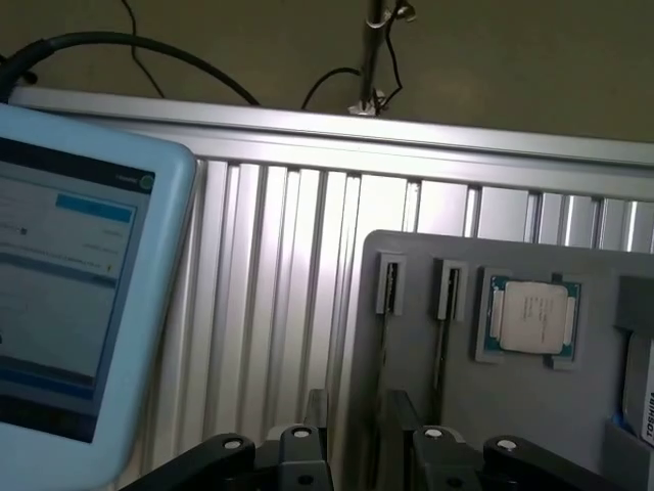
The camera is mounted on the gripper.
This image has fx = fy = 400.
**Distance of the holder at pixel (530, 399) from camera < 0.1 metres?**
No.

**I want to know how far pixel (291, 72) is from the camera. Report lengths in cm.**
Approximately 110.3 centimetres.

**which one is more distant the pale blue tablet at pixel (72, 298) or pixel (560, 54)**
Pixel (560, 54).

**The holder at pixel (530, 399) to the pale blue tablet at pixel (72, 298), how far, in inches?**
Approximately 11.4 inches.

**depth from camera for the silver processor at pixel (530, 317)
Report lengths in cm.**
Approximately 23.9 centimetres.

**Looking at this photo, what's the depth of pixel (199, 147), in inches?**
Approximately 10.4 inches.

